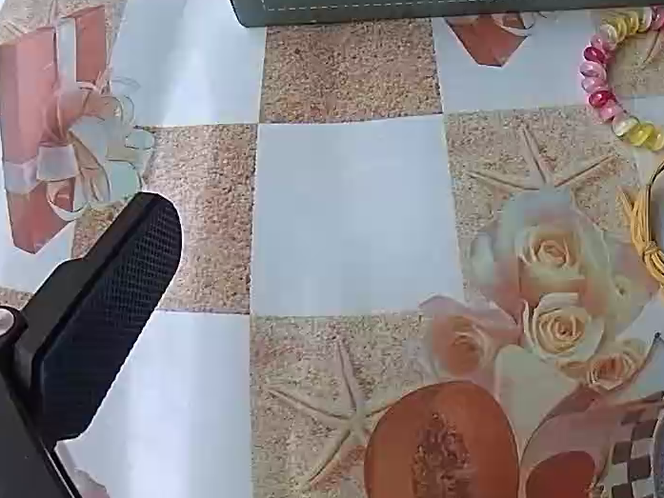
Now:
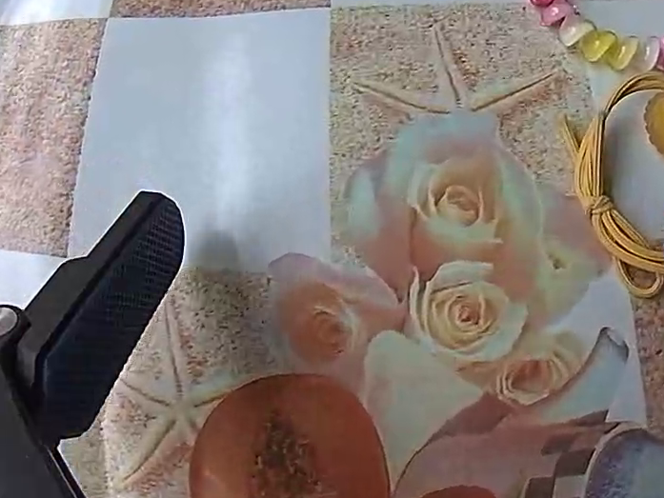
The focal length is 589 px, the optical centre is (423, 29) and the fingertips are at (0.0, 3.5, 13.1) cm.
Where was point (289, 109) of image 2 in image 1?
[420, 193]
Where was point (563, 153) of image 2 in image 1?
[620, 213]
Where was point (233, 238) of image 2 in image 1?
[388, 290]
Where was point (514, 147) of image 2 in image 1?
[586, 211]
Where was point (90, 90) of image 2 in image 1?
[253, 183]
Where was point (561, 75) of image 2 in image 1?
[615, 157]
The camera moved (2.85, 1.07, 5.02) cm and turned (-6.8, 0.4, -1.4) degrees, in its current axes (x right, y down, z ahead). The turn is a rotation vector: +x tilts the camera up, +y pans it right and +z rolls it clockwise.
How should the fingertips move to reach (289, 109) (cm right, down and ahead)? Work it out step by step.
In image 1: (420, 193)
Lens distortion: small
Without the rotation = (420, 193) rotated by (6.8, -0.4, 1.4) degrees = (413, 120)
Disparity in x = 413 − 289 = 124 px
Pixels from centre = 413 − 423 = -10 px
Depth = (focal length × move right − pixels from centre × move ahead) ÷ disparity = (589 × 2.85 − (-10) × 5.02) ÷ 124 = (1678.65 − (-50.2)) ÷ 124 = 1728.85 ÷ 124 = 13.9 cm
Right of the camera ≈ -3.3 cm
Down from the camera ≈ 2.0 cm
Offset = (right, down, depth) − fingertips = (-3.3, 2.0, 13.9) − (0.0, 3.5, 13.1) = (-3.3, -1.5, 0.8) cm
Between the fingers? maybe
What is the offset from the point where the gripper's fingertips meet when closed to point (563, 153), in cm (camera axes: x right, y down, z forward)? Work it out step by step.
In image 1: (620, 213)
Lens distortion: too large to triangulate
Depth ≈ 13.2 cm
Right of the camera = (x − centre x) × depth ÷ focal length = (563 − 423) × 13.2 ÷ 589 = 3.1 cm
Down from the camera = (y − centre y) × depth ÷ focal length = (153 − 29) × 13.2 ÷ 589 = 2.8 cm
Offset = (right, down, depth) − fingertips = (3.1, 2.8, 13.2) − (0.0, 3.5, 13.1) = (3.1, -0.7, 0.1) cm
Between the fingers? maybe
